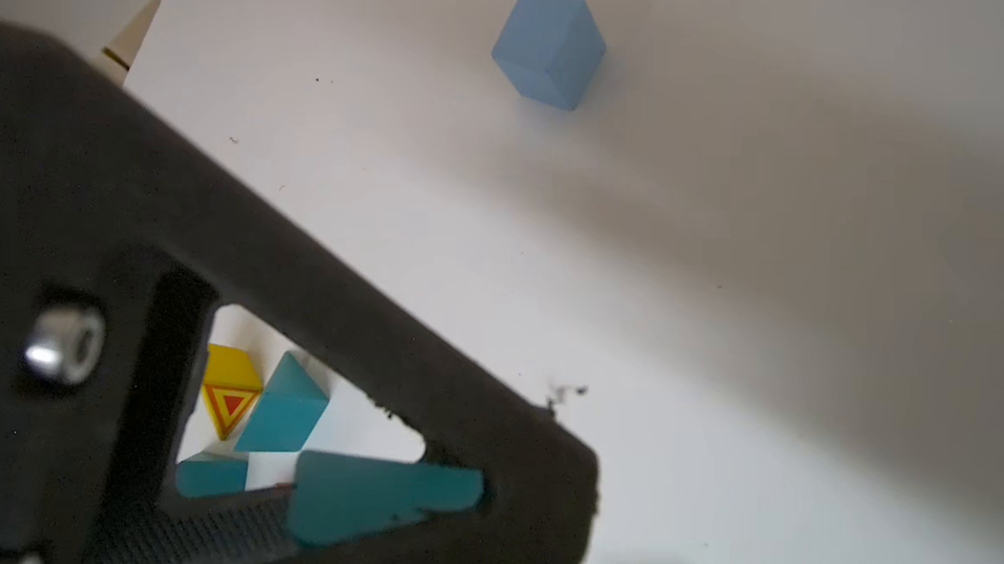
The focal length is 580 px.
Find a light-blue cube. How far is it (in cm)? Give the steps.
Position in the image: (551, 47)
Opposite edges: (506, 23), (596, 68)
Apparent span = sqrt((596 - 506)^2 + (68 - 23)^2) = 101 px
Physical span: about 3.9 cm
Distance from the camera = focal length * physical span / apparent span = 580 * 3.9 / 101 = 22.4 cm
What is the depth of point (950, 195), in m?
0.170
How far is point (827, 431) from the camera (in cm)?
17.3
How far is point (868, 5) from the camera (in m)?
0.191
